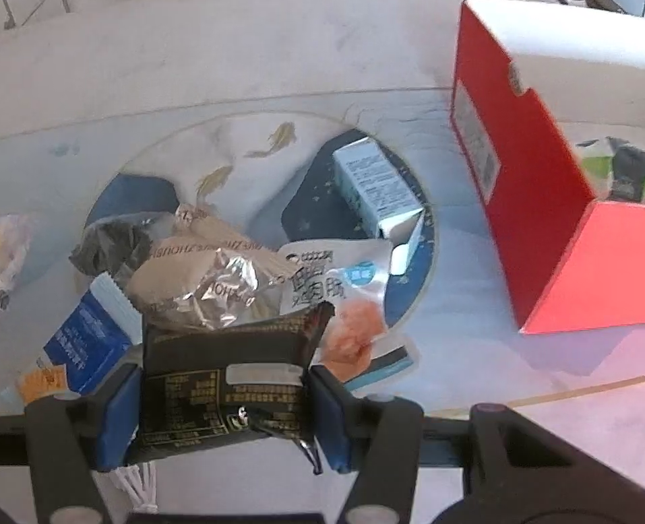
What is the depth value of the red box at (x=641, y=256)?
0.216 m
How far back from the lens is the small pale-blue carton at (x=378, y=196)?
0.299 m
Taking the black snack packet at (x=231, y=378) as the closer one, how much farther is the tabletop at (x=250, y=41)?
0.360 m
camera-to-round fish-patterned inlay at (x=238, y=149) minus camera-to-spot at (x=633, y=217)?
0.182 m
